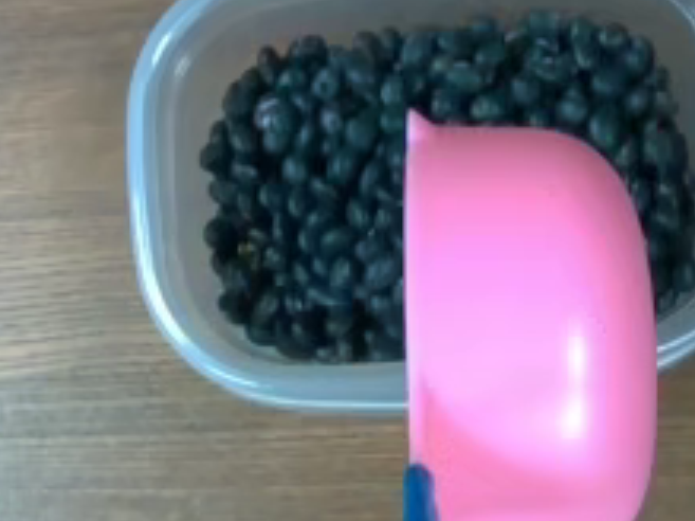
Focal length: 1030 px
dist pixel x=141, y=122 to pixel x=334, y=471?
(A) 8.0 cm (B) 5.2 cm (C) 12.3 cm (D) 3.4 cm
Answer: (C)
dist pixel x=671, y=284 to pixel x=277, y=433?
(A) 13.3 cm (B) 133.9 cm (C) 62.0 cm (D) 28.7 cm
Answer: (A)
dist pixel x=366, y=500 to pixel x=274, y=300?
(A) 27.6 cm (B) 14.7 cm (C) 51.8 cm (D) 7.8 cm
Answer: (D)
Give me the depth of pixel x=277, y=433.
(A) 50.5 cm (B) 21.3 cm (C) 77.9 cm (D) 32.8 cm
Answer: (D)
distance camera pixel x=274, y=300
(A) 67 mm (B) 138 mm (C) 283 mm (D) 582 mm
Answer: (C)
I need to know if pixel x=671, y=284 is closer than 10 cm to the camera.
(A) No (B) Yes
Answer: (A)
